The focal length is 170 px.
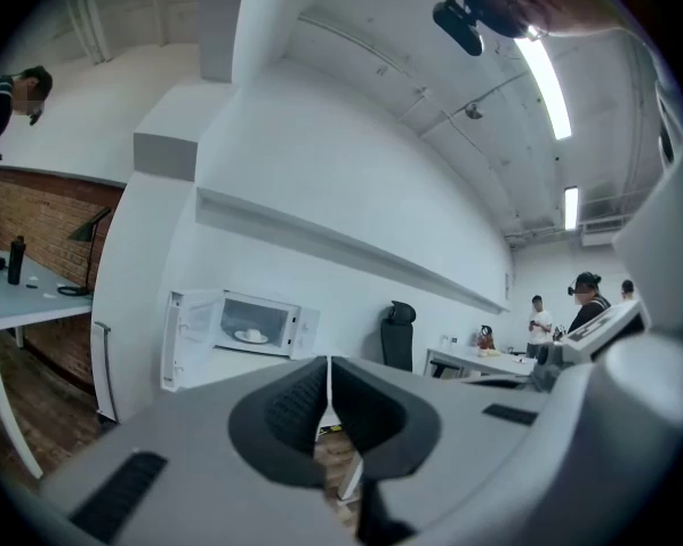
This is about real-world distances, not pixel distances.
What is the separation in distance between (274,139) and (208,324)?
41.25 inches

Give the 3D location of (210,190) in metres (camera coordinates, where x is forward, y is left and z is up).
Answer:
(0.692, 0.660, 0.425)

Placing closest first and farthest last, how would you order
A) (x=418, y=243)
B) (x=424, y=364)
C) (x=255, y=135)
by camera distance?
(x=255, y=135) → (x=418, y=243) → (x=424, y=364)

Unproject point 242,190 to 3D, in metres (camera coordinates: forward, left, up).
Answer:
(0.764, 0.508, 0.433)

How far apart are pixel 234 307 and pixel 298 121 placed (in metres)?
1.217

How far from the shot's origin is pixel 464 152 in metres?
1.646

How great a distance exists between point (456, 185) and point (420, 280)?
1.380 metres

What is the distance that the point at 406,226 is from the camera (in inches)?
50.47

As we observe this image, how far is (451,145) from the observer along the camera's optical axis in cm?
161.8

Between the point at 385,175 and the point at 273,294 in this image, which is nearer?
the point at 273,294

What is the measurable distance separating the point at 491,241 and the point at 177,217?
365.1 centimetres

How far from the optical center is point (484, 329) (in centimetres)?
204.2

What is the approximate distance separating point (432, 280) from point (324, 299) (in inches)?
45.79

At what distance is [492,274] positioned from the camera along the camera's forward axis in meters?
2.235

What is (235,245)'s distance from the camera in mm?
885

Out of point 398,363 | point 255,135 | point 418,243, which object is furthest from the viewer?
point 418,243

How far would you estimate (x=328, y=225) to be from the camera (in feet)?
3.215

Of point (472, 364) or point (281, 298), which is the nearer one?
point (281, 298)

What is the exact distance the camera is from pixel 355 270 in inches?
48.79

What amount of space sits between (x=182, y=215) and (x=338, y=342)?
119.6 cm

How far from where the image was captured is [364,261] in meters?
1.277

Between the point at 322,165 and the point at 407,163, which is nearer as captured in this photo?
the point at 322,165

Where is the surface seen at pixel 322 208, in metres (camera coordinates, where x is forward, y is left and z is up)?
(0.968, 0.108, 0.379)
